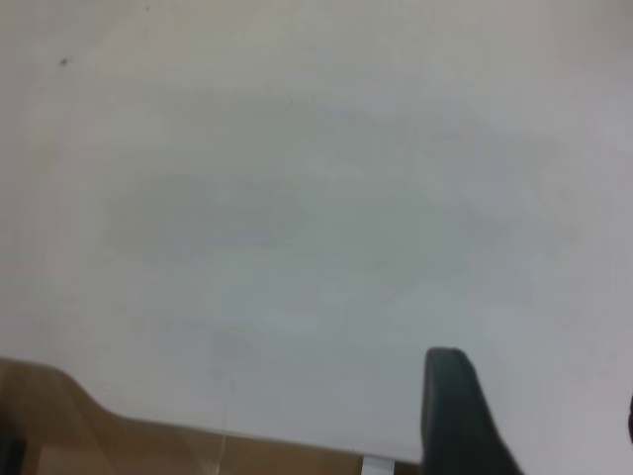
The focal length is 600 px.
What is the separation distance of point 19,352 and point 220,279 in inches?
5.70

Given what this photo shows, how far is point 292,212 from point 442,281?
0.405 feet

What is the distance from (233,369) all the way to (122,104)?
0.24 metres

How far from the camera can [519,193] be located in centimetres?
46.8

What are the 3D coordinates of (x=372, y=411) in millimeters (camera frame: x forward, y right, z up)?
(406, 41, -113)

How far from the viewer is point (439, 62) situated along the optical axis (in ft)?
1.68

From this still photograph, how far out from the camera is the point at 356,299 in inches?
17.06

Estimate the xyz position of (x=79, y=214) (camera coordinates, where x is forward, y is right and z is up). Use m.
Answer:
(0.455, -0.174, 0.021)

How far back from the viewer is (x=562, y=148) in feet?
1.58

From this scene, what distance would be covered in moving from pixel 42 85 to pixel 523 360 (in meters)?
0.43

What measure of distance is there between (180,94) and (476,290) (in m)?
0.28

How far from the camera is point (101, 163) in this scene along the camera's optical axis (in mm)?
471

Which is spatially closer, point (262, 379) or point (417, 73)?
point (262, 379)

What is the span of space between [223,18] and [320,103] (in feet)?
0.40

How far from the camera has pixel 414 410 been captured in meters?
0.41

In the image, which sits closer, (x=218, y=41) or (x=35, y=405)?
(x=35, y=405)

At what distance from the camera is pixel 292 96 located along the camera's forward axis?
498 mm

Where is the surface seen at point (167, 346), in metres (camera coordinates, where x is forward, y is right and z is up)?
(0.418, -0.099, -0.072)

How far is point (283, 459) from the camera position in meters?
0.40

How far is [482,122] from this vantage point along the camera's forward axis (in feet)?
1.61
